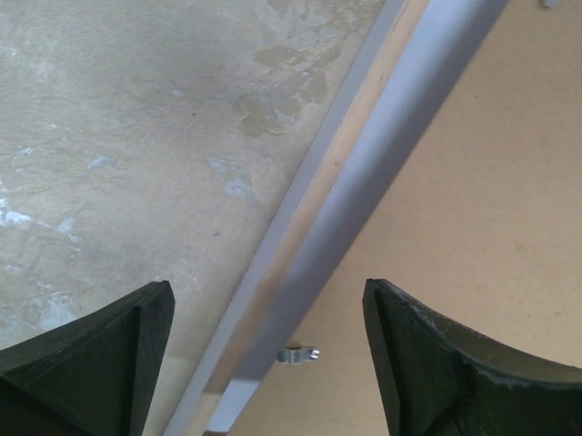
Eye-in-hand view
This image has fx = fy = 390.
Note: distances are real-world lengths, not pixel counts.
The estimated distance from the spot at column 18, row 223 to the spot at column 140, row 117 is 78 millimeters.
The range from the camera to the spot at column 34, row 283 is 198 millimeters.
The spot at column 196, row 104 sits 204 millimeters from the camera.
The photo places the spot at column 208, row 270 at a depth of 235 millimeters.
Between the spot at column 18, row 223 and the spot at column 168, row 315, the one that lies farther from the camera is the spot at column 18, row 223.
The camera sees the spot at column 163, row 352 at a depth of 135 millimeters.
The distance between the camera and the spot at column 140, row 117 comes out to 195 millimeters.
